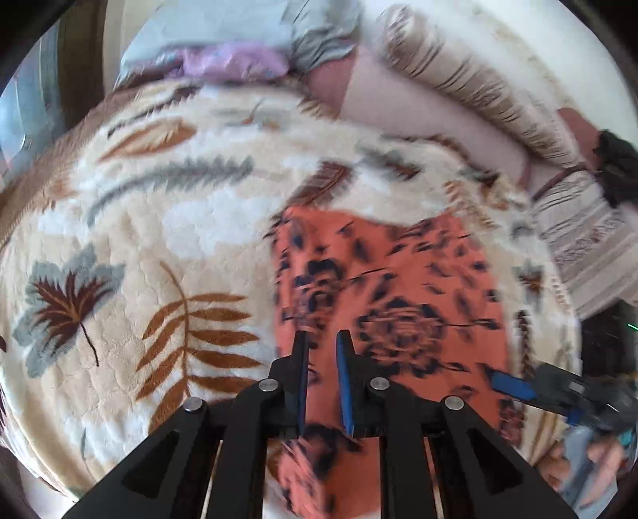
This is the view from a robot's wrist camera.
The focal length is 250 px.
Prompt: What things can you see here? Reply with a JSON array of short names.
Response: ["orange floral cloth", "cream leaf-patterned blanket", "black gripper jaws", "purple fabric", "grey-blue cloth", "pink fabric", "striped beige fabric", "second black gripper with blue parts", "hand"]

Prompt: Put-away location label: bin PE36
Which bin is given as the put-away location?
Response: Bin PE36

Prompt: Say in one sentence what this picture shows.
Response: An orange cloth with dark flower patterns lies on a cream leaf-patterned blanket, with black gripper jaws reaching in from below and other fabrics piled around.

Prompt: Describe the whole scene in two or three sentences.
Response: A cream blanket printed with brown and grey leaves fills most of the view, and an orange cloth with dark flowers lies on top of it. Grey-blue, purple, pink and striped beige fabrics are bunched up along the far side. Black gripper jaws reach in from the bottom, and another black gripper with blue parts is at the right near a hand.

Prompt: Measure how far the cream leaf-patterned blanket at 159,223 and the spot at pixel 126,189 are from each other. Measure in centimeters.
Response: 8.5 centimeters

